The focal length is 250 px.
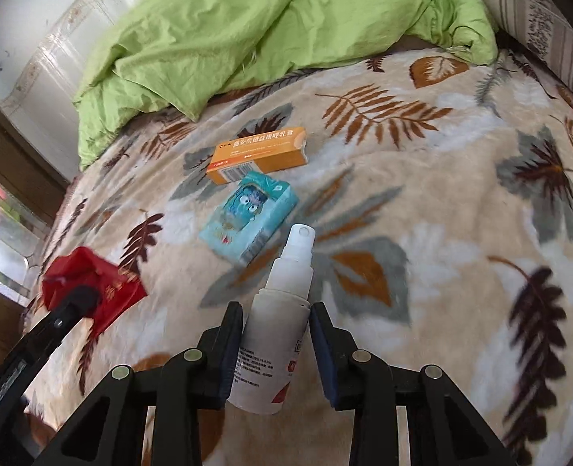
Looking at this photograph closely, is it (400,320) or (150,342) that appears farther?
(150,342)

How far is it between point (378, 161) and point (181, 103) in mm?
345

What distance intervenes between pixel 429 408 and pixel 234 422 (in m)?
0.12

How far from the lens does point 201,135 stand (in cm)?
33.6

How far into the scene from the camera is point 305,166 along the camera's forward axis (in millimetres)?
226

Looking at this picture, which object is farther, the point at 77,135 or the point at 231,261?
the point at 77,135

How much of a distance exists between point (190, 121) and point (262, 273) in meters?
0.34

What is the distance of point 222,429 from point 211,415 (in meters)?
0.01

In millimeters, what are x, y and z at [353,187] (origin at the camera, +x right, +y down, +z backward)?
(56, -37, -195)

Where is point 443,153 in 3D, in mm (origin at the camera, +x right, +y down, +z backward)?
(144, -73, -183)

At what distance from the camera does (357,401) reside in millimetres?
64

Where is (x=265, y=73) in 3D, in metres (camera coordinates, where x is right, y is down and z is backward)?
(-0.034, -0.289, -0.377)

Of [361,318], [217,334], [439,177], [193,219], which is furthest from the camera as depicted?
[193,219]

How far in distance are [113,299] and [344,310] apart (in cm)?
15.0

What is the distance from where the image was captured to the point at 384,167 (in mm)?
196

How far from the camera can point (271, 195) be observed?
0.634 ft

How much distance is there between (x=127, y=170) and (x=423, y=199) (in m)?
0.46

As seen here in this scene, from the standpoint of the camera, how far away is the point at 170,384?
60 millimetres

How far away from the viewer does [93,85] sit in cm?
35.1

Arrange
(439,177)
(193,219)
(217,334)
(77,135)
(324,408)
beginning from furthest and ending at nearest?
(77,135)
(193,219)
(439,177)
(324,408)
(217,334)

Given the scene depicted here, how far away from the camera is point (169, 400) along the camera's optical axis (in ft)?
0.17

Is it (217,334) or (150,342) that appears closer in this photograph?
(217,334)

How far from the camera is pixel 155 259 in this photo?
225mm
